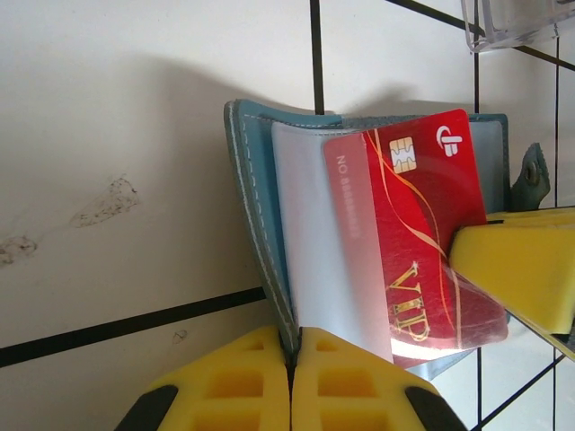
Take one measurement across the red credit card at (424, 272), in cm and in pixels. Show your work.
Actual size ~ 8.2 cm
Endpoints: (393, 125), (442, 354)
Size in the image = sqrt((442 - 393)**2 + (354 - 125)**2) = 234 px
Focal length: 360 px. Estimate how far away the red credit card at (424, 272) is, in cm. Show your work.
Depth = focal length * actual size / size in the image = 360 * 8.2 / 234 = 12.6 cm
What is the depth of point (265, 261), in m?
0.089
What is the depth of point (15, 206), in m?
0.072
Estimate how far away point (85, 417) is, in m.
0.080
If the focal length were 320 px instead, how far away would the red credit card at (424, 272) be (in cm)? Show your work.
Depth = focal length * actual size / size in the image = 320 * 8.2 / 234 = 11.2 cm
